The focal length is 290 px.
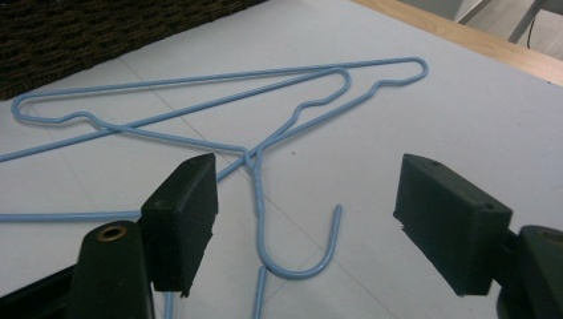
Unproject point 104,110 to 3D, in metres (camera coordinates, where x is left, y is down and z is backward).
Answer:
(0.159, -0.043, -0.259)

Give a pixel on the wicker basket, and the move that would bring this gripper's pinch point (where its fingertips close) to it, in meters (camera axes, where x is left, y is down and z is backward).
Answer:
[100, 33], offset (0.190, -0.132, -0.175)

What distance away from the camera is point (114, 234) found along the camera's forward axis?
66 millimetres

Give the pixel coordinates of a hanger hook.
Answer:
(298,275)

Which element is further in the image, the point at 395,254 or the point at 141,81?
the point at 141,81

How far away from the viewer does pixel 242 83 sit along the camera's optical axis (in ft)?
0.938

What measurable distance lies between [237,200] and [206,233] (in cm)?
11.5

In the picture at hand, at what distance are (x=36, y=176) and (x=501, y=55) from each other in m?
0.499

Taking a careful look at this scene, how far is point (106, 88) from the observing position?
275 mm

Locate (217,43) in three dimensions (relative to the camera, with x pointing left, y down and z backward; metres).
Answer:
(0.073, -0.132, -0.329)

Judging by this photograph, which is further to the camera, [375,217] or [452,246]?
[375,217]

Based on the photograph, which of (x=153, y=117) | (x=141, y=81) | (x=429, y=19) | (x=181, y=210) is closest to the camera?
(x=181, y=210)

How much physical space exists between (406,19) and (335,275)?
1.275ft

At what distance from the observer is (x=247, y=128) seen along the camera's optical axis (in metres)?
0.248

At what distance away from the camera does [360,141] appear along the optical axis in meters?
0.240

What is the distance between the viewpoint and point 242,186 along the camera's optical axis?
21.1cm

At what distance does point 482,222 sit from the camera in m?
0.069

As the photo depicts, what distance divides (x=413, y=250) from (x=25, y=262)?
0.240 meters

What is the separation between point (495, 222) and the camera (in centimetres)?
6.9
